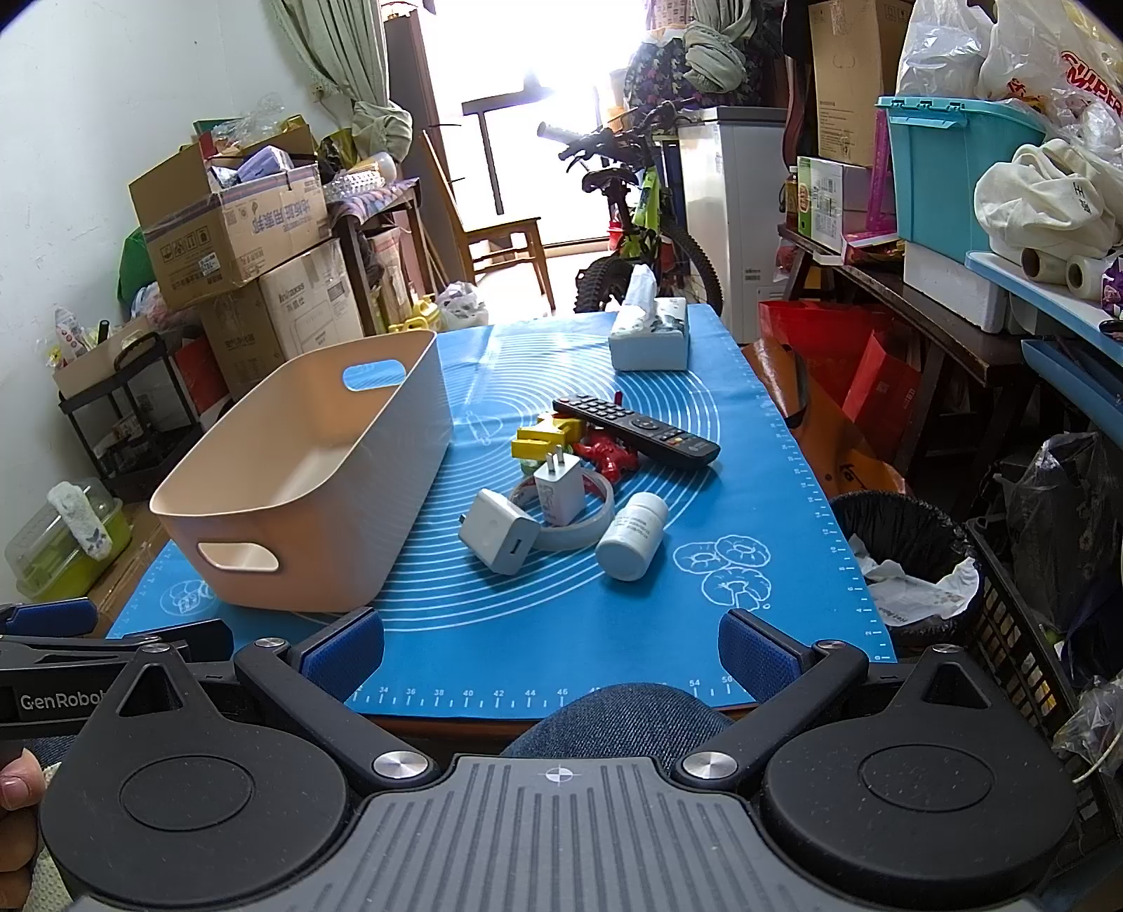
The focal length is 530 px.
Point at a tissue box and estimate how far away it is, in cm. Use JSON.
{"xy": [641, 343], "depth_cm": 59.5}
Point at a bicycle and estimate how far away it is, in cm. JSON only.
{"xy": [606, 276], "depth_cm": 96.1}
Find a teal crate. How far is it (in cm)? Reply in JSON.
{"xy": [930, 219], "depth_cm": 61.7}
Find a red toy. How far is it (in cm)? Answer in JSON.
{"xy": [602, 451], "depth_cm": 44.6}
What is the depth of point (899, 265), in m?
0.831
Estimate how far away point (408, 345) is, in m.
0.526
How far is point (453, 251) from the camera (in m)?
2.124
